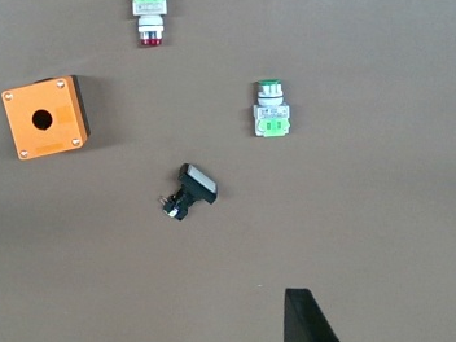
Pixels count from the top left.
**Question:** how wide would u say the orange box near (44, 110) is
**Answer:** Around 7.9 cm.

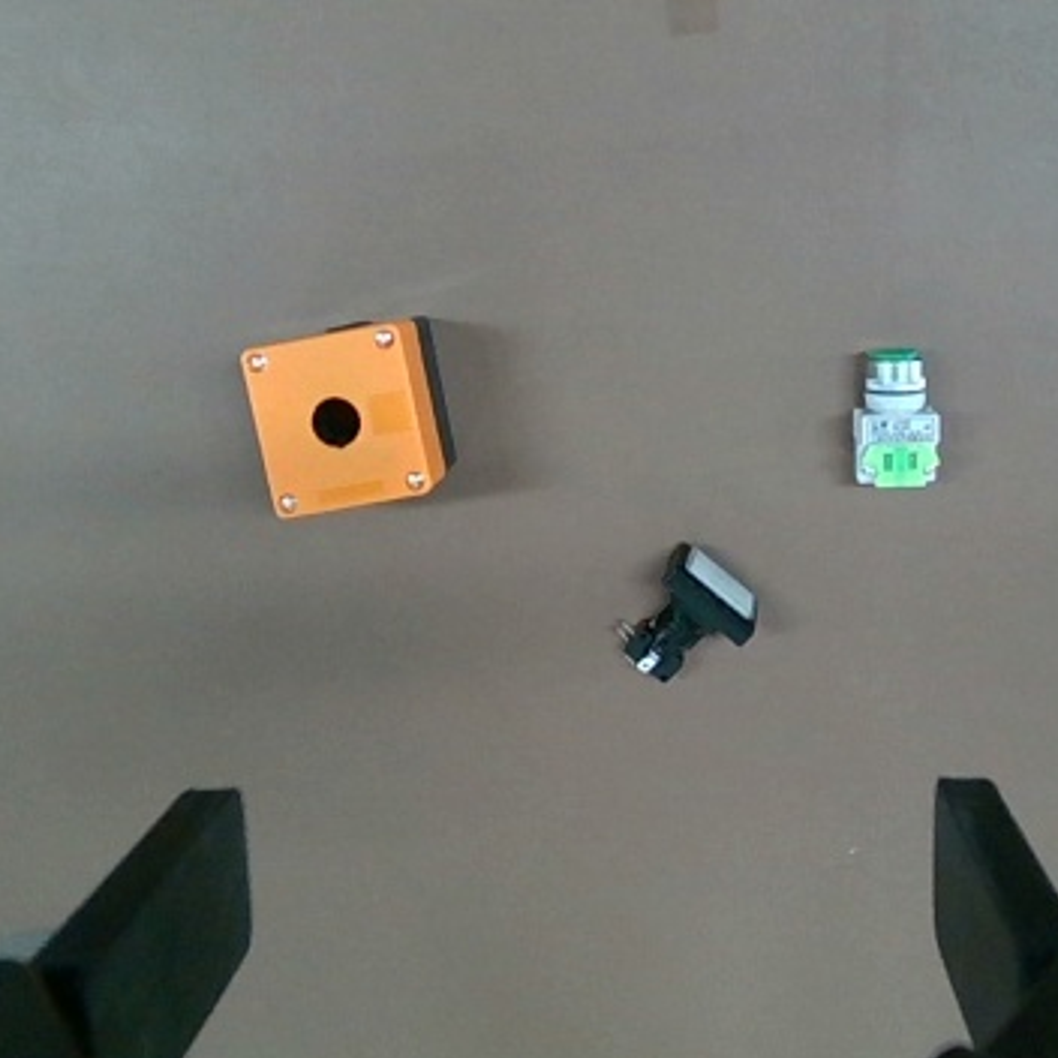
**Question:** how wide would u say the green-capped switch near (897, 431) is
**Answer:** Around 3.9 cm.

